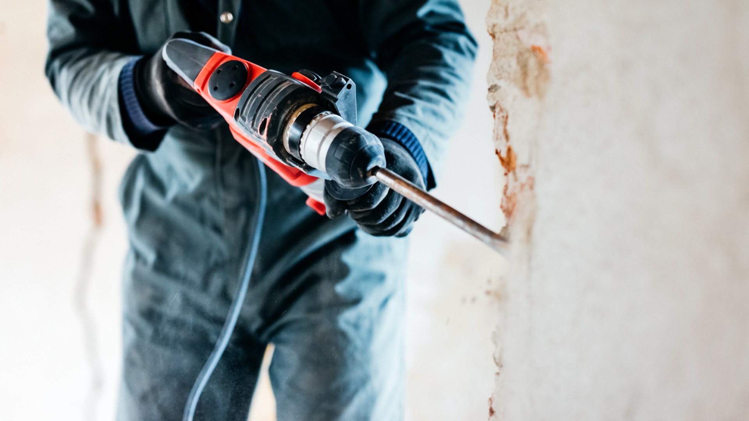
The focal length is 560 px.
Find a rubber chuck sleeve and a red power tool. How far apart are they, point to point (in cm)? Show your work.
Rubber chuck sleeve: pixel (354, 157), depth ≈ 53.4 cm
Red power tool: pixel (304, 128), depth ≈ 58.4 cm
Gap in the image plane ≈ 6.4 cm
Depth gap = 58.4 - 53.4 = 5.0 cm
Total distance = sqrt(gap in the image plane^2 + depth gap^2) = sqrt(6.4^2 + 5.0^2) = 8.1 cm
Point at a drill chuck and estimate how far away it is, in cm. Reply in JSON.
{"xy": [334, 147], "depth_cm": 54.6}
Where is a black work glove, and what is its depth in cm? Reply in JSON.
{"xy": [384, 199], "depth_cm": 65.5}
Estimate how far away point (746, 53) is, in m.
0.425
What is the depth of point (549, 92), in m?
0.528
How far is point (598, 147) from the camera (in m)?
0.495
